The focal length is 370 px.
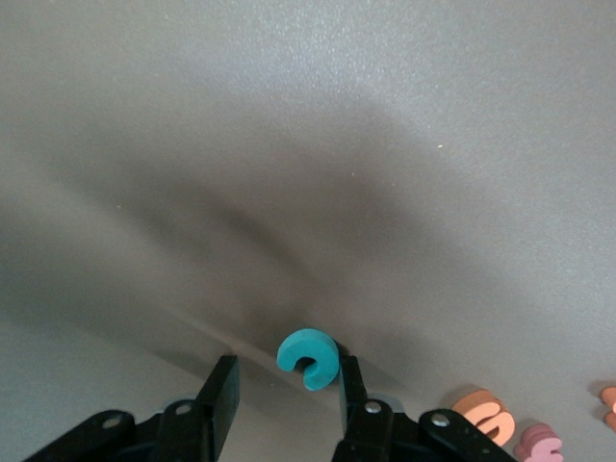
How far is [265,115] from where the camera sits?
0.125 metres

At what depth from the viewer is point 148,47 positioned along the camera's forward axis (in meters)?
0.119

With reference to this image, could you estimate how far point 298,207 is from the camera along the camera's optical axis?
135 mm

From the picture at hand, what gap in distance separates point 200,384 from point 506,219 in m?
0.140

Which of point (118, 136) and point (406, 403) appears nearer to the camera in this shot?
point (118, 136)

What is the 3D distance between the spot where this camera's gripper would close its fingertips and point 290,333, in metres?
0.026

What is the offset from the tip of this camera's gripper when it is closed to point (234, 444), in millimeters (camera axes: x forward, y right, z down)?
(6, -25, 34)

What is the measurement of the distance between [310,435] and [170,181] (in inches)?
4.95

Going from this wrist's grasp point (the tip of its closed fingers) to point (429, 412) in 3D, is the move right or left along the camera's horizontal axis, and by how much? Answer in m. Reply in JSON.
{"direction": "right", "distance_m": 0.046}

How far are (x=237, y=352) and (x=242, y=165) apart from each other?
3.04 inches

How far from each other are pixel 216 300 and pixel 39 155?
0.264ft

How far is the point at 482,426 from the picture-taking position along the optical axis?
158 millimetres

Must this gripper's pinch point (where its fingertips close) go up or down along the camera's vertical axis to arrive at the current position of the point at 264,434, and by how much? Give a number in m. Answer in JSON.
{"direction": "down", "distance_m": 0.028}

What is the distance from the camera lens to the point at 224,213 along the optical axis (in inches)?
5.34

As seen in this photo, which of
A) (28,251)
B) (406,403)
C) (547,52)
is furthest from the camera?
(406,403)

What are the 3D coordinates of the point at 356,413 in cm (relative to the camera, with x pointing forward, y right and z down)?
(11.3, 1.4, 5.4)

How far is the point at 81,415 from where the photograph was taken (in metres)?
0.165

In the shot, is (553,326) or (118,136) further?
(553,326)

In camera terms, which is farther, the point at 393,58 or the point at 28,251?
the point at 28,251

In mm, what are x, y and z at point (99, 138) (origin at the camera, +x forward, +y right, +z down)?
(127, -73, -33)

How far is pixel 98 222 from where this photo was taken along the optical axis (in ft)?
0.449

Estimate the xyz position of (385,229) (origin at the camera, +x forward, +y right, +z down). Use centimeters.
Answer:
(13.7, 2.7, -0.2)

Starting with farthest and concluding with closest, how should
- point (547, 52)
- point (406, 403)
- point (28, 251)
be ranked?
point (406, 403) > point (28, 251) > point (547, 52)

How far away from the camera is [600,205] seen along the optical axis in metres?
0.134

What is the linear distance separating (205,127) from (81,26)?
4.8 cm

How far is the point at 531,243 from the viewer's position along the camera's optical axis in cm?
13.9

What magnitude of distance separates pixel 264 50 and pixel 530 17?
84 millimetres
